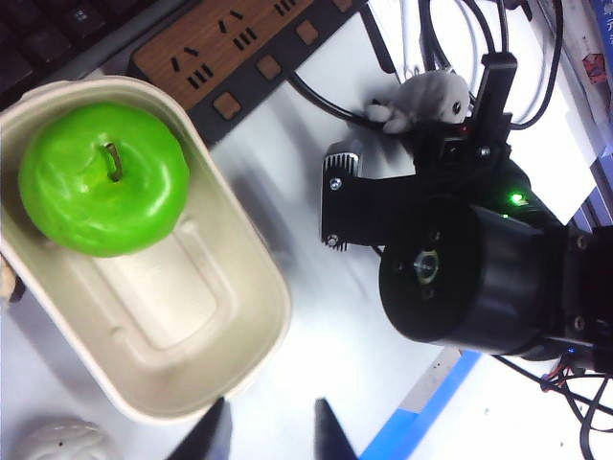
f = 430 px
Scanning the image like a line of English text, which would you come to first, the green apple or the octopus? the green apple
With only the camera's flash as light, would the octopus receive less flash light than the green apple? yes
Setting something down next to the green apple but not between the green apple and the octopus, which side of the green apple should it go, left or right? left
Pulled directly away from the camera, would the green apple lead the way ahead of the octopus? no
